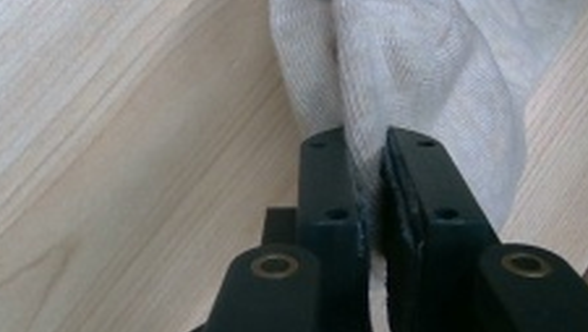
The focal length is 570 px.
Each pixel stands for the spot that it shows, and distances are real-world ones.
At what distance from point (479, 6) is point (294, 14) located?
0.191ft

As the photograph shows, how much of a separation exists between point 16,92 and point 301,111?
6.6 cm

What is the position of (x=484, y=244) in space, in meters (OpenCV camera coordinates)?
(0.027, 0.011, 0.077)

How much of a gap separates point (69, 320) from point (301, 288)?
88mm

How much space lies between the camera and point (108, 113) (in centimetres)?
14.0

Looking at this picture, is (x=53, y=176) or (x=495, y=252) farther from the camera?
(x=53, y=176)

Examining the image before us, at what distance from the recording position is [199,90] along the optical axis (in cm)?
14.5

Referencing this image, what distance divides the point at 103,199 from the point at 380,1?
79 mm

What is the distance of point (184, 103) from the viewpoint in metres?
0.14

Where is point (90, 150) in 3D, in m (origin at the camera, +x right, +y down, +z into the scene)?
(-0.048, -0.004, 0.138)

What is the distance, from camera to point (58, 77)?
13.7 cm

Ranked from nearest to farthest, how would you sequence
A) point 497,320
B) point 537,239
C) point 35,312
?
point 497,320 < point 35,312 < point 537,239

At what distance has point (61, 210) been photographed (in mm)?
136

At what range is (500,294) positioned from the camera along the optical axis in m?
0.07

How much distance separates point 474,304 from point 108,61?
105 mm

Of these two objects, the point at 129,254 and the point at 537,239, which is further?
the point at 537,239

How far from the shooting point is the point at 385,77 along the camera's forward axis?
11.0 cm

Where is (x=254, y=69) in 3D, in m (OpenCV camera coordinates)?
(-0.010, -0.025, 0.149)

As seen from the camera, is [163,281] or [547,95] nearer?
[163,281]

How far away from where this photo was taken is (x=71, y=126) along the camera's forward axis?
0.14 meters

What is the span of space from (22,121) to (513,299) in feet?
0.38

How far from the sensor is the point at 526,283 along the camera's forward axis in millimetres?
68

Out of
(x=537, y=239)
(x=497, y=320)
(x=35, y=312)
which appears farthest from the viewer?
(x=537, y=239)
